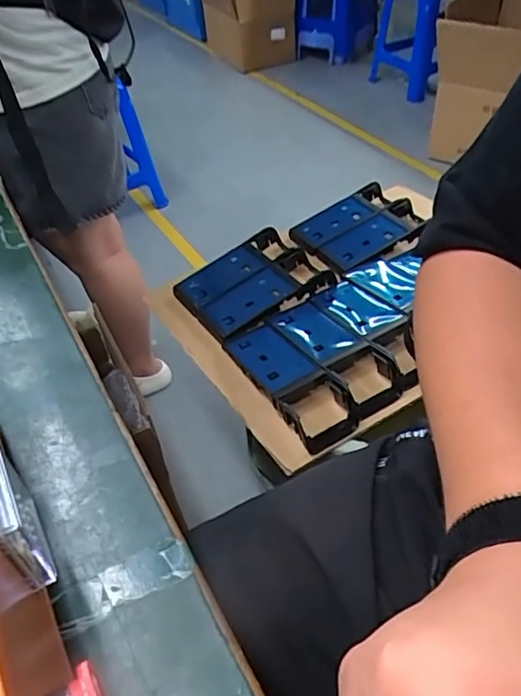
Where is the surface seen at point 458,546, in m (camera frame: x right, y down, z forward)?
(0.075, 0.076, 0.213)

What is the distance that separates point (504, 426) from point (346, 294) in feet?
1.896

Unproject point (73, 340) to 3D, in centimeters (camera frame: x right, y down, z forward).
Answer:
(-14.2, -0.6, 42.3)

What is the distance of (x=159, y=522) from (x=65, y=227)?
70.6cm

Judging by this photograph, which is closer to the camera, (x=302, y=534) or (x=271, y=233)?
(x=302, y=534)

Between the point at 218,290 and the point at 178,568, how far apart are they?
57.5 centimetres

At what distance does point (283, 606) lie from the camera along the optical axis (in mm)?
388

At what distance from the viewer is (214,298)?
2.708 ft

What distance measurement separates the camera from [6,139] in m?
0.788

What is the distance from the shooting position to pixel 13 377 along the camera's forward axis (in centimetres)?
39.9

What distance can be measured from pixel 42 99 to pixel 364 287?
55.3 cm

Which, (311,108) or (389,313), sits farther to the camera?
(311,108)

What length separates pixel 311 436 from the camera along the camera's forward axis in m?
0.643

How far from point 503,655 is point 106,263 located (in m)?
0.957

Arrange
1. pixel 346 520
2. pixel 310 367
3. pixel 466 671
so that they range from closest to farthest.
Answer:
pixel 466 671 → pixel 346 520 → pixel 310 367

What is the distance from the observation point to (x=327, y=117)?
2.463 metres

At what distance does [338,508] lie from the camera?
1.363 feet

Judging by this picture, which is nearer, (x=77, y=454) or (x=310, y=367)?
(x=77, y=454)

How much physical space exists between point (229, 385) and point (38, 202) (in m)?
0.418

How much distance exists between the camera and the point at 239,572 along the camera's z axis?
1.366 ft

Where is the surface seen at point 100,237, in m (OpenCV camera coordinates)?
(-0.280, -0.193, 0.975)

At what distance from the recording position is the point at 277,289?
2.654 feet

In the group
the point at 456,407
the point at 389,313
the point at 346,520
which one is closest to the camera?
the point at 456,407
